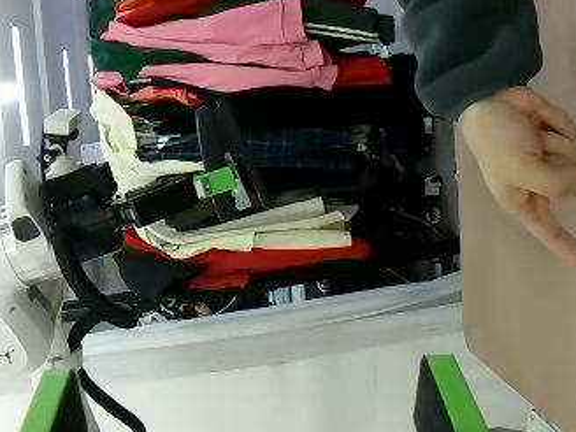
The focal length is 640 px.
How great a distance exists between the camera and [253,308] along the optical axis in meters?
2.430

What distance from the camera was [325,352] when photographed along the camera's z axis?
76.76 inches

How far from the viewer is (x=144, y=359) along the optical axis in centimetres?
199.0

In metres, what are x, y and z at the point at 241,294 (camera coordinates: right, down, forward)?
(-0.157, 0.267, 2.162)

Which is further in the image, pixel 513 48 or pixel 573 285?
pixel 573 285

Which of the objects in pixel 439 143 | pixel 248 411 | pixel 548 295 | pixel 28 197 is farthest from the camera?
pixel 439 143

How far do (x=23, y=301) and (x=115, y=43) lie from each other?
4.643 ft

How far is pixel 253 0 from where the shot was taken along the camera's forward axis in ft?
5.821

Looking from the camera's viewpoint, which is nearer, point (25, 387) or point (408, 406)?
point (25, 387)

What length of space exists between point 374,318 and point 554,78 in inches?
63.18

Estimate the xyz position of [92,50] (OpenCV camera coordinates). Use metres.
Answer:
(-0.609, -0.518, 1.879)

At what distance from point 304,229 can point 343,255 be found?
162mm

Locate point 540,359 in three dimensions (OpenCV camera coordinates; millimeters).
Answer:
(333, 189, 784)

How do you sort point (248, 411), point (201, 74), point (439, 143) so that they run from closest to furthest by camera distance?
point (201, 74) → point (248, 411) → point (439, 143)

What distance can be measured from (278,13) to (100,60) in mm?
578

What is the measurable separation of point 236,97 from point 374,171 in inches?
21.59

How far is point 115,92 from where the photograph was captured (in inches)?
74.32

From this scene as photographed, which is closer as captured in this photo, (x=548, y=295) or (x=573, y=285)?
(x=573, y=285)

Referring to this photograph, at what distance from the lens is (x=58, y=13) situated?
5.787 meters

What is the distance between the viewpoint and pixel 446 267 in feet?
8.994

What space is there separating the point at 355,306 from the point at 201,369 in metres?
0.702

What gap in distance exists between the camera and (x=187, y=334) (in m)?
2.191

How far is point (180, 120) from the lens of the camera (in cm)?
186.3
